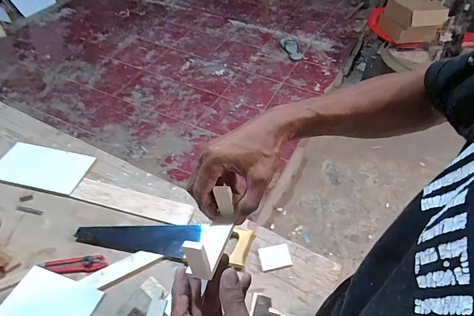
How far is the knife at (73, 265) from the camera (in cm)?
70.1
